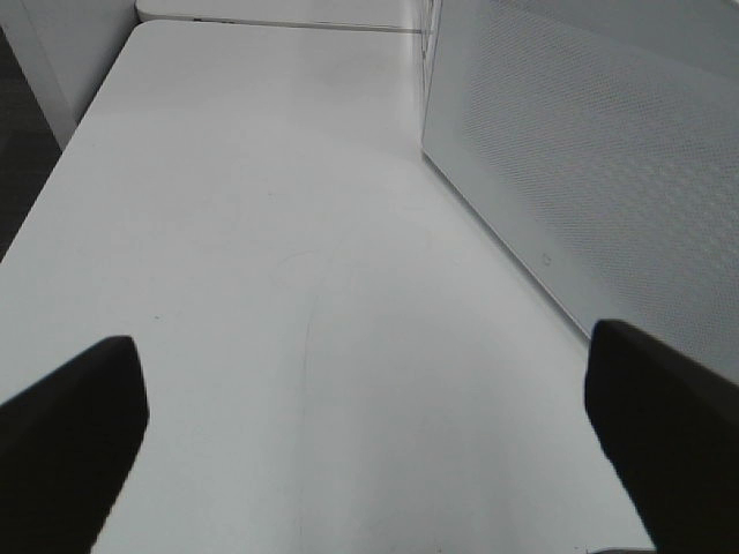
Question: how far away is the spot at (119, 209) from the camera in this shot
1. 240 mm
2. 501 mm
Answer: 2

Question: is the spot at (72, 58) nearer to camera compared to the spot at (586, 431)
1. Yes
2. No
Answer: 2

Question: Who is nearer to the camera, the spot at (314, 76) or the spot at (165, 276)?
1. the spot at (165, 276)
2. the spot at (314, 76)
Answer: 1

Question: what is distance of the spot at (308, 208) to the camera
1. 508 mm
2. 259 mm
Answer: 1

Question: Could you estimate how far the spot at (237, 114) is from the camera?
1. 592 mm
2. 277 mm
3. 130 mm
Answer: 1

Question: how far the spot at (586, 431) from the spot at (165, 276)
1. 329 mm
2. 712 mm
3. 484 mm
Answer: 1

